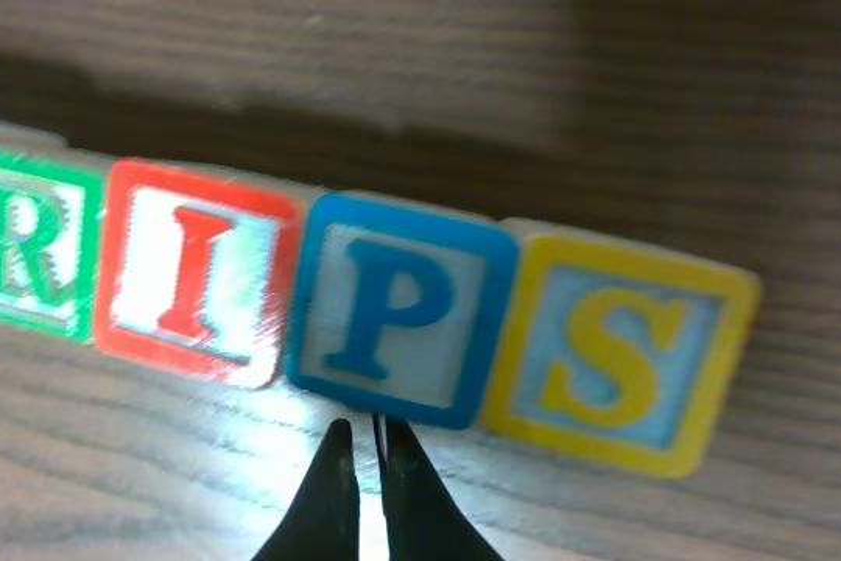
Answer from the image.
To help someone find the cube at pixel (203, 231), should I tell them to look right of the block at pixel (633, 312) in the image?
no
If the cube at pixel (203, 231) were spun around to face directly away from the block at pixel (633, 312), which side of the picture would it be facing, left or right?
left
